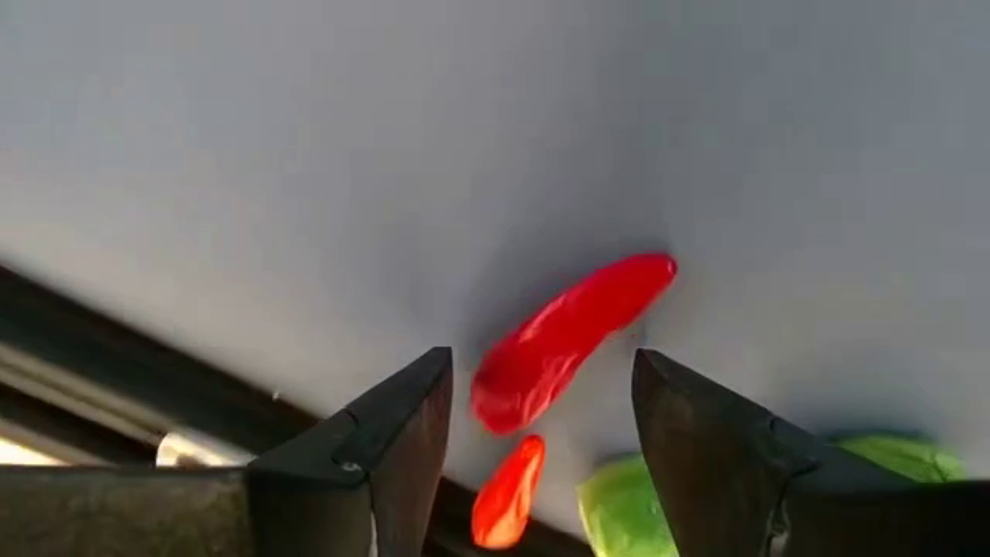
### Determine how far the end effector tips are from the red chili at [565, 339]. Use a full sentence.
Measured from the fingertips, the red chili at [565, 339] is 0.9 cm away.

